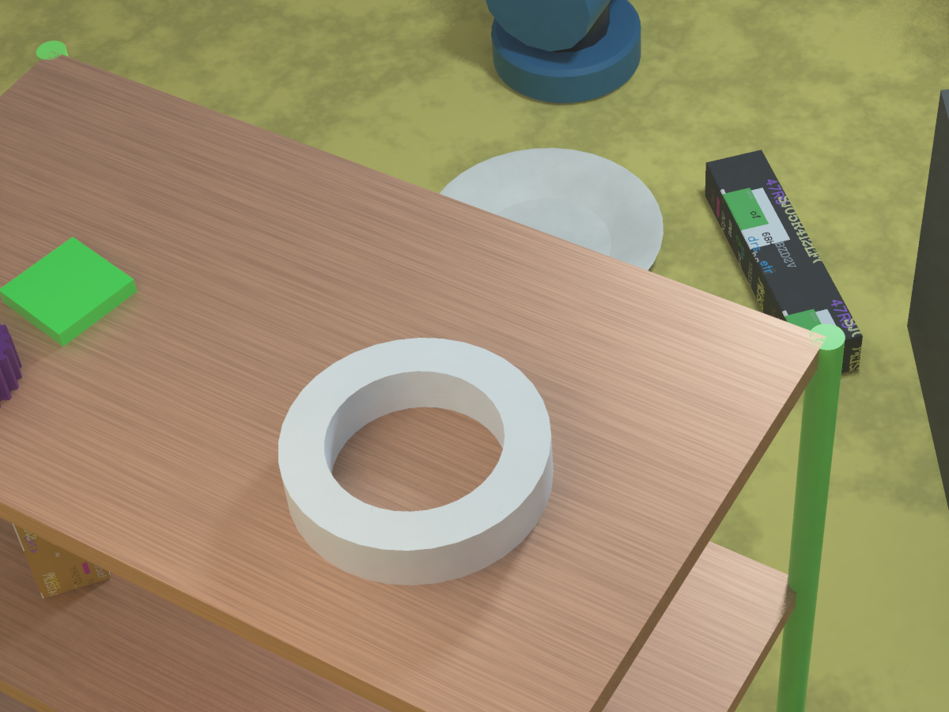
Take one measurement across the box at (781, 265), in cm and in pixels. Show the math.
Real size ≈ 5.4 cm
Opposite edges: (749, 283), (815, 248)
Apparent size = √((815 - 749)² + (283 - 248)²) = 75 px
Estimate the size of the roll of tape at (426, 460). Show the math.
Real size ≈ 11.3 cm
Opposite edges: (281, 473), (551, 449)
Apparent size = √((551 - 281)² + (473 - 449)²) = 271 px
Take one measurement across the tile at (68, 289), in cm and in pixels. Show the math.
Real size ≈ 4.7 cm
Opposite edges: (28, 320), (107, 261)
Apparent size = √((107 - 28)² + (320 - 261)²) = 99 px
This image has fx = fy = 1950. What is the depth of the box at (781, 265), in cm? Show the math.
Distance from the camera = focal length × real size / apparent size = 1950 × 5.4 / 75 = 140.4 cm
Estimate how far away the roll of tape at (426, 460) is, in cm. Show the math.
Distance from the camera = focal length × real size / apparent size = 1950 × 11.3 / 271 = 81.3 cm
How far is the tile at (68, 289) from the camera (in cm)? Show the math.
Distance from the camera = focal length × real size / apparent size = 1950 × 4.7 / 99 = 92.6 cm
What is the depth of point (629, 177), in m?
1.487
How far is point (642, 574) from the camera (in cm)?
79.2
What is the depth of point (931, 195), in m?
1.277
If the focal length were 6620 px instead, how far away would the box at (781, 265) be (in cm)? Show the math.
Distance from the camera = focal length × real size / apparent size = 6620 × 5.4 / 75 = 476.6 cm
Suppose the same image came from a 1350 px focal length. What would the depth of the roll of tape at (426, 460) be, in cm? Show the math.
Distance from the camera = focal length × real size / apparent size = 1350 × 11.3 / 271 = 56.3 cm
